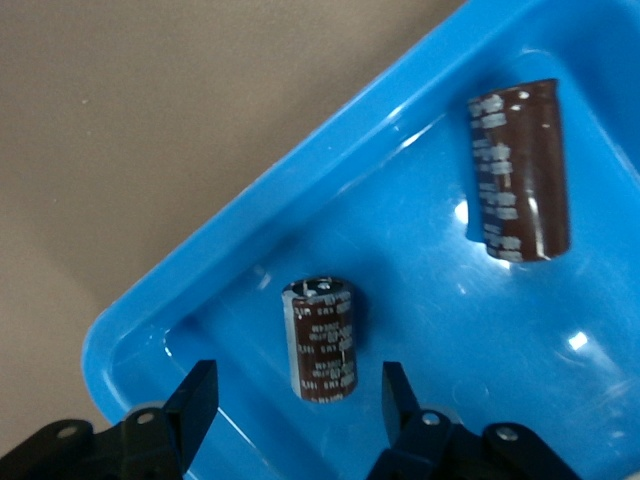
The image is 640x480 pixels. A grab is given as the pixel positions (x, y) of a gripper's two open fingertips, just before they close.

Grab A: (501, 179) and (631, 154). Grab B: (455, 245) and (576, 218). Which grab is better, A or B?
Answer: B

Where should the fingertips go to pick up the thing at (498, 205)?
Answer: [[443, 185], [574, 160]]

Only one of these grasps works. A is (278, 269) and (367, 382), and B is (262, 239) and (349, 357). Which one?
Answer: A

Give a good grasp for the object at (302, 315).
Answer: [[268, 329], [381, 327]]

